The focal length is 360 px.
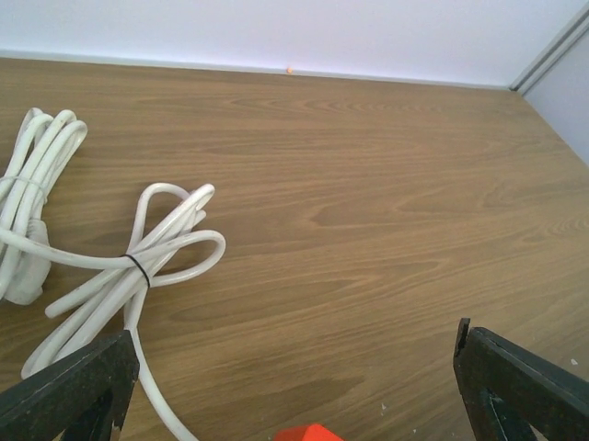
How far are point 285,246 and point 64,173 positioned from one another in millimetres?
194

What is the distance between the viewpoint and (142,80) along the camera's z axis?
1.263ft

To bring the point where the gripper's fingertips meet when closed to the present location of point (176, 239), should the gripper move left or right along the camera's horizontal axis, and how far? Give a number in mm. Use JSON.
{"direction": "left", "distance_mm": 80}

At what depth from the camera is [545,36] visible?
648 mm

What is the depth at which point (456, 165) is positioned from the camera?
48.7cm

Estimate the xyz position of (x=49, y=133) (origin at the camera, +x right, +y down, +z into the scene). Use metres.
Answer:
(-0.184, -0.068, 0.269)

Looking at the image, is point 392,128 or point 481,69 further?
point 481,69

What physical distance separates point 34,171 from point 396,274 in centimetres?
31.0

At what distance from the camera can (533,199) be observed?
50.2 centimetres

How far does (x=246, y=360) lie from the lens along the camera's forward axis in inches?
10.17

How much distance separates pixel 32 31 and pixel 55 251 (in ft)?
0.938

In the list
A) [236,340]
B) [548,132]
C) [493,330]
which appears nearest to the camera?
[236,340]

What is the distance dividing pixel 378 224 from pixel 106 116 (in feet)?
0.948

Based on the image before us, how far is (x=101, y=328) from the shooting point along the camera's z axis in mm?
220

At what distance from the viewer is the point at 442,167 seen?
1.551 feet

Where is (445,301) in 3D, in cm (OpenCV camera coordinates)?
(14.8, 7.5, 34.8)

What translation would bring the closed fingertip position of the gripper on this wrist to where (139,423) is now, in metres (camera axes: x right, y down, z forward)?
(-0.095, 0.087, 0.123)

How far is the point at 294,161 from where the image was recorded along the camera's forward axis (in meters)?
0.390

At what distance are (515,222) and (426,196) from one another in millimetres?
133

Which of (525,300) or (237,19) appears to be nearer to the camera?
(525,300)

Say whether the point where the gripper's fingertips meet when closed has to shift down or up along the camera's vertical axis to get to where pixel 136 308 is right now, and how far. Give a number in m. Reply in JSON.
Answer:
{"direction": "down", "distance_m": 0.021}

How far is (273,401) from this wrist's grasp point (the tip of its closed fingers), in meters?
0.178

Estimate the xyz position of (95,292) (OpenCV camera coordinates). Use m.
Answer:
(-0.123, 0.043, 0.223)

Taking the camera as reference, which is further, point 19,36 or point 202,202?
point 19,36

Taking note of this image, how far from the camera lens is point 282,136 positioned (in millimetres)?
406

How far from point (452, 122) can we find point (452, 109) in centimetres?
3.7

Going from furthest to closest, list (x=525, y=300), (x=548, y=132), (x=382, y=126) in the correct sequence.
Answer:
(x=548, y=132) → (x=382, y=126) → (x=525, y=300)
